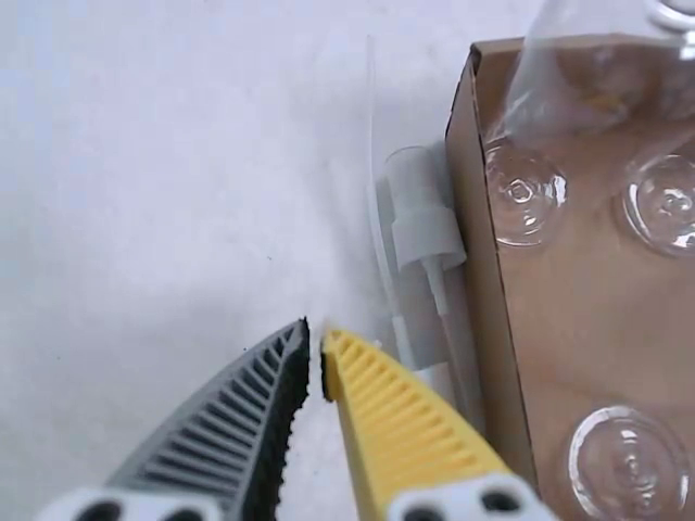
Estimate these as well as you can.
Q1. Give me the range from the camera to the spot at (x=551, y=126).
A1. 18.0 cm

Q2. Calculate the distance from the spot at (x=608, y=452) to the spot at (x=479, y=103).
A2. 11.9 cm

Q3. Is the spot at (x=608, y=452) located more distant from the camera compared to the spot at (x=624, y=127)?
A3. no

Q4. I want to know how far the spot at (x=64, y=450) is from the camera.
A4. 16.1 cm

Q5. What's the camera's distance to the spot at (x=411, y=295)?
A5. 17.3 cm

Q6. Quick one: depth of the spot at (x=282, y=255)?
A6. 17.9 cm

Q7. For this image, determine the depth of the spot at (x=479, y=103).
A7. 16.3 cm

